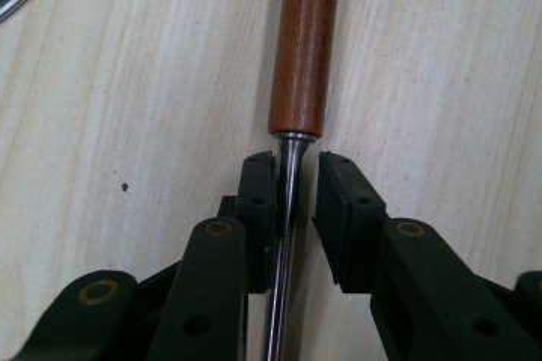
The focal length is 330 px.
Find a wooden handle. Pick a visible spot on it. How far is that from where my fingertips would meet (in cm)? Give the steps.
Where the fingertips would meet: at (303, 186), depth ≈ 11.2 cm
Wooden handle: at (307, 15), depth ≈ 9.2 cm
Forward = object depth − fingertip depth = 9.2 − 11.2 = -2.0 cm
Right of the fingertips ≈ 0.0 cm
Down from the fingertips ≈ -4.9 cm
Distance = √(forward² + right² + down²) = √((-2.0)² + 0.0² + (-4.9)²) = 5.3 cm
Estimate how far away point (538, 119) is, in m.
0.119
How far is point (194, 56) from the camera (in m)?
0.117
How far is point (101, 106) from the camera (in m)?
0.116
